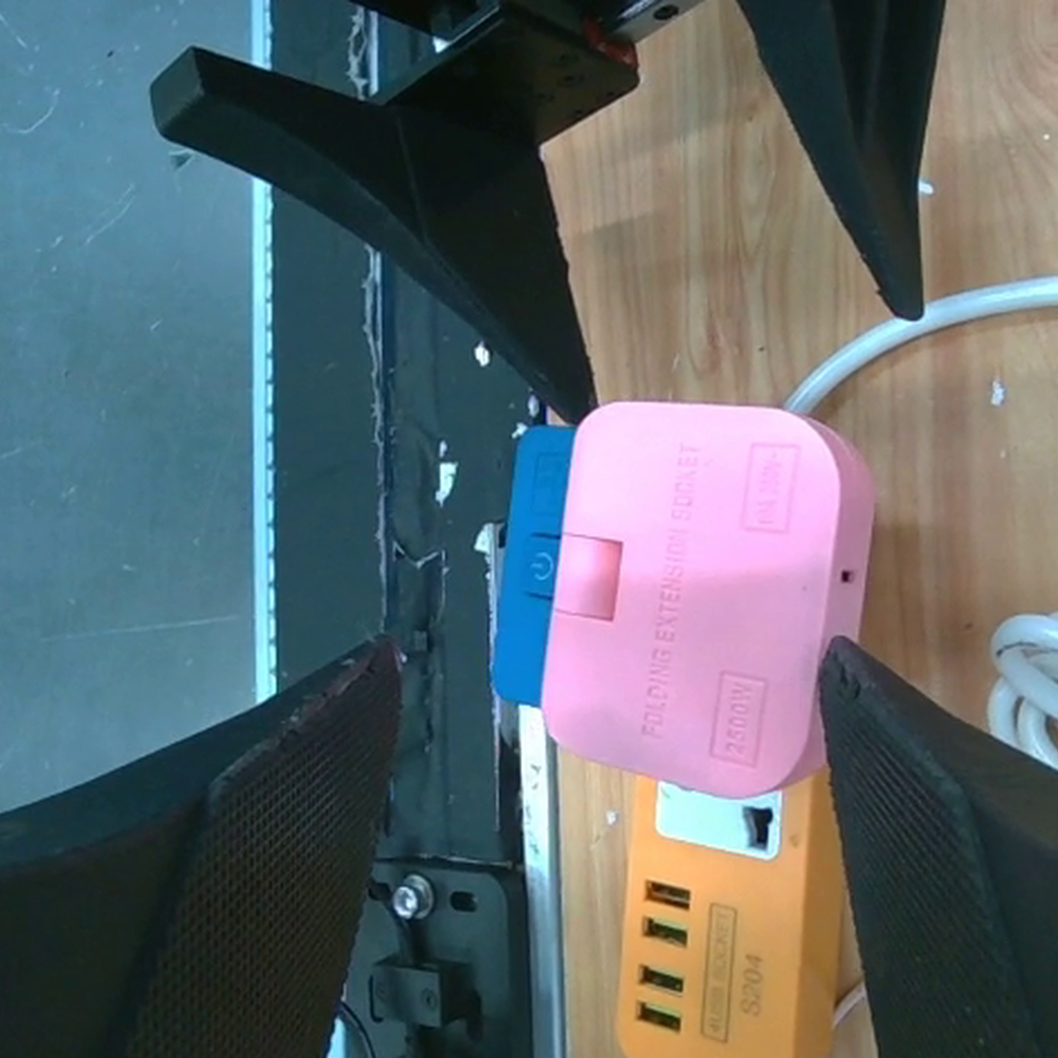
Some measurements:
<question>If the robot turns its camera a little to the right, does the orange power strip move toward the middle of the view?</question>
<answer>Yes</answer>
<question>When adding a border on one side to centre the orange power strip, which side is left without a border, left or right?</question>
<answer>Left</answer>
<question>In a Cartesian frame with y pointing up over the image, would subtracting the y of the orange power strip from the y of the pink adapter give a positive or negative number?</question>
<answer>Positive</answer>
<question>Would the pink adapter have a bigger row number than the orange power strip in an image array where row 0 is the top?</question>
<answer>No</answer>
